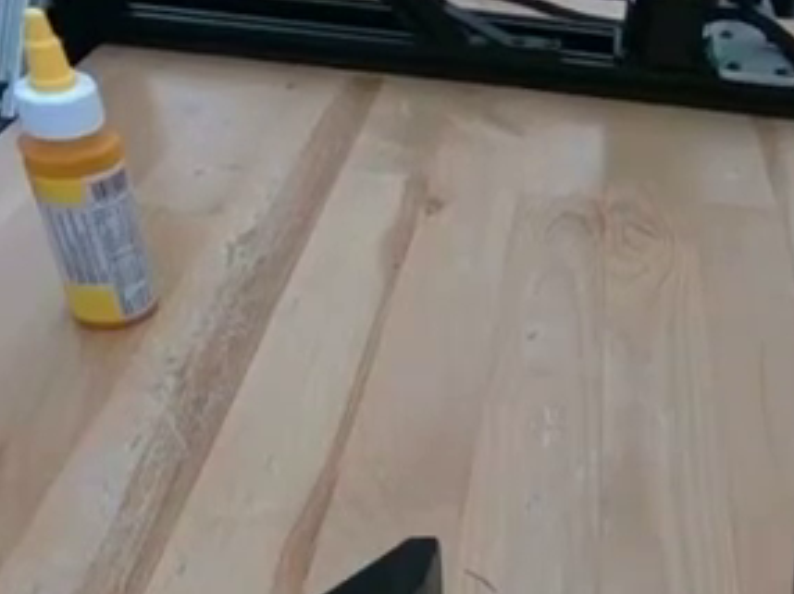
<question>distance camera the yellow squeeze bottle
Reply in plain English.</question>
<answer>The image puts the yellow squeeze bottle at a depth of 322 mm.</answer>
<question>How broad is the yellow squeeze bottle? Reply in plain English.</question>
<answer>The width of the yellow squeeze bottle is 35 mm.</answer>
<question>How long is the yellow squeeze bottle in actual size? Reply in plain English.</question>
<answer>Measured end to end, the yellow squeeze bottle is approximately 118 mm.</answer>
